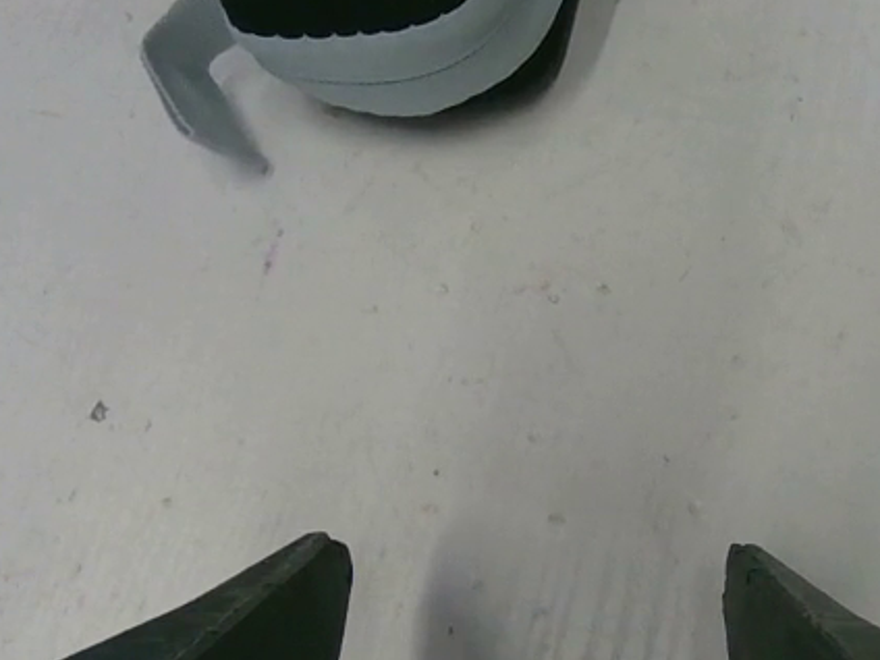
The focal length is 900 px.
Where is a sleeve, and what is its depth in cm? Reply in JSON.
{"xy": [372, 13], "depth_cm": 18.0}
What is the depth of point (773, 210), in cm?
19.4
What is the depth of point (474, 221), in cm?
20.7
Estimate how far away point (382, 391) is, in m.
0.198
